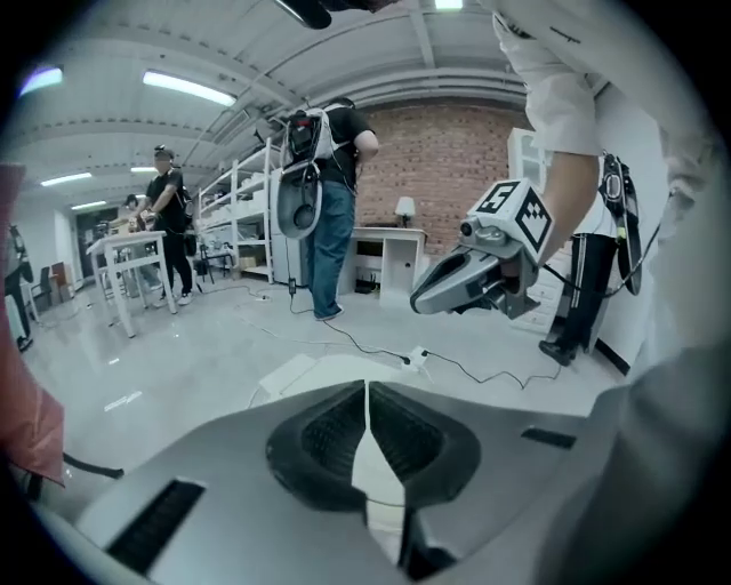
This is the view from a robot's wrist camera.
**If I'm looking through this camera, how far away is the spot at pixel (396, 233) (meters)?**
1.50

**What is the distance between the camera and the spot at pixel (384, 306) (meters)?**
1.69

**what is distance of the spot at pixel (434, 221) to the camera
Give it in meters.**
1.82

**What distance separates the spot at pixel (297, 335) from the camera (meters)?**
1.12

